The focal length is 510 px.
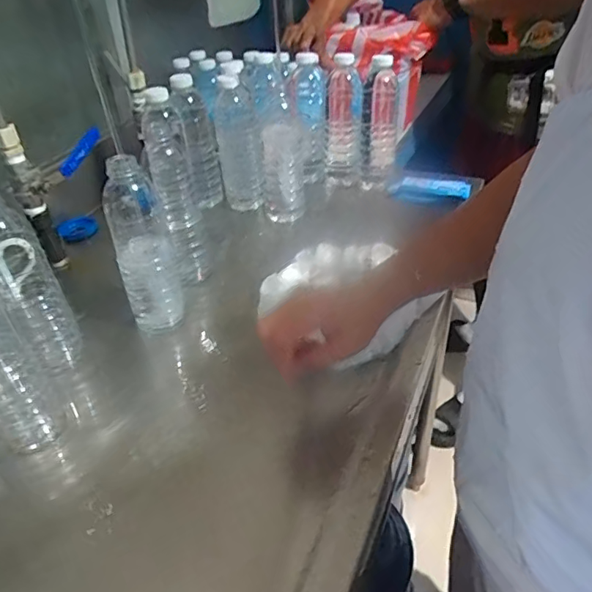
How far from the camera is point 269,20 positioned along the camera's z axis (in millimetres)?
1423

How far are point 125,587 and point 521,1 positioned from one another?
3.650 ft

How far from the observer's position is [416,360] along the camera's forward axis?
21.67 inches

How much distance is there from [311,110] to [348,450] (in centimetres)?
55.9

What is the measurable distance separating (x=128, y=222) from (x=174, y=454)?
24.9 cm

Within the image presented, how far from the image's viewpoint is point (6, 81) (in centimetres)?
68.9

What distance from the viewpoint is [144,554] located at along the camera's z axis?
41.6cm

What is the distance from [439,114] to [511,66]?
0.462 metres

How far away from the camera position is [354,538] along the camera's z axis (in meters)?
0.412

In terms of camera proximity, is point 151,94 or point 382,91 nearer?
point 151,94

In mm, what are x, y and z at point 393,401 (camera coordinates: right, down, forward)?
(99, 107, 521)

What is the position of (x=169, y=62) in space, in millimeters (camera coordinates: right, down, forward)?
(-233, -430, 946)

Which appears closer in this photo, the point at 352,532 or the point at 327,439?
the point at 352,532

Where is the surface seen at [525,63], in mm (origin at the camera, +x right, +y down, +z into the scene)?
(459, -465, 1024)

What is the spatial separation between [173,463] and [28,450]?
14.0 centimetres

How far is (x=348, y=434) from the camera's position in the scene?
0.497 metres

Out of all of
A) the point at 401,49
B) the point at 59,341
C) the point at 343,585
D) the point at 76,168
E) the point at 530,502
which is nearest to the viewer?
the point at 530,502

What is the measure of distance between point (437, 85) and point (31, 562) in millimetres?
1412

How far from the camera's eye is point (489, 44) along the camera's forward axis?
102.6cm

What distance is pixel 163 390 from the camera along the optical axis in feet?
1.816

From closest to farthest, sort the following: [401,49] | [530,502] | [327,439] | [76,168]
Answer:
1. [530,502]
2. [327,439]
3. [76,168]
4. [401,49]

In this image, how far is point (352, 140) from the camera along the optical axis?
842 millimetres
